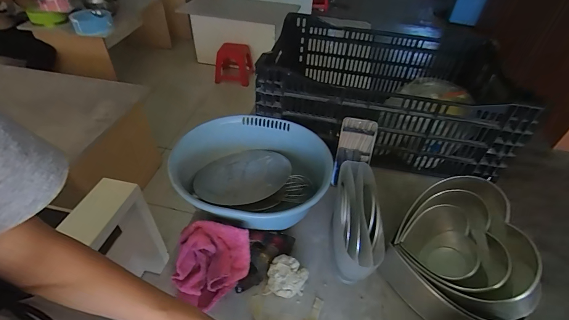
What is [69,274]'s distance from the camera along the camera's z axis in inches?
12.16

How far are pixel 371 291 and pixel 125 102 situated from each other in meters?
1.239

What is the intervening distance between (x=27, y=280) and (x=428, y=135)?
714 millimetres

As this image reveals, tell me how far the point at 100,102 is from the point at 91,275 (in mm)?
1189

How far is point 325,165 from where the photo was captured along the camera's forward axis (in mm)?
609

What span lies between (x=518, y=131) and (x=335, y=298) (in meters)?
0.502

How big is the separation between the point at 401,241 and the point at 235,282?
0.287 meters

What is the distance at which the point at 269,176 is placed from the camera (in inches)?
25.92

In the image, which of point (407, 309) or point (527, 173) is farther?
point (527, 173)

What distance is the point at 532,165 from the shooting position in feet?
5.838

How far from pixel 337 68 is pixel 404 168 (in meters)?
0.430

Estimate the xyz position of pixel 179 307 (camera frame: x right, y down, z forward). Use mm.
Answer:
(-130, 183, 369)

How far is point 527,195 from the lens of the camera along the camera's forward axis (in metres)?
1.730

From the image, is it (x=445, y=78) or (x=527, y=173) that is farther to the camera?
(x=527, y=173)

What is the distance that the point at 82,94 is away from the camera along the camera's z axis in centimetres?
130.8

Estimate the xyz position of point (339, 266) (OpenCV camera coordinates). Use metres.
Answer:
(0.103, 0.199, 0.556)

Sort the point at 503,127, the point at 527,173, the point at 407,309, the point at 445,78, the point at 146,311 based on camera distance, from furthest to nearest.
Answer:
the point at 527,173 > the point at 445,78 > the point at 503,127 > the point at 407,309 > the point at 146,311

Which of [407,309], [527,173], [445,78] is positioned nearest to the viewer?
[407,309]

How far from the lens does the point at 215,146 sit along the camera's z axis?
0.698m

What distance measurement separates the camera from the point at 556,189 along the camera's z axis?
71.21 inches

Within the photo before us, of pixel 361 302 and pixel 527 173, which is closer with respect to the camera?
pixel 361 302

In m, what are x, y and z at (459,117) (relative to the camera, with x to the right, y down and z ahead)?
(0.370, -0.089, 0.632)

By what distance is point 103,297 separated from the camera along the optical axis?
0.327 meters
